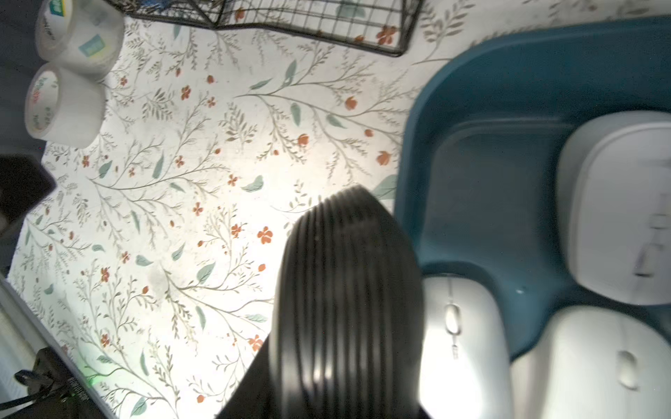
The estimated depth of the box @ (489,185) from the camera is 17 cm.
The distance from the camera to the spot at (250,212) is 24 cm.
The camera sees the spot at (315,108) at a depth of 22 cm.
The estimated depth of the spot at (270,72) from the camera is 24 cm.
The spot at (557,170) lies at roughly 16 cm from the camera.
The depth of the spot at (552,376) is 14 cm.
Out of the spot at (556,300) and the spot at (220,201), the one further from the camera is the spot at (220,201).
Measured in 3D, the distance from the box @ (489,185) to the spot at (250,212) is 21 cm.
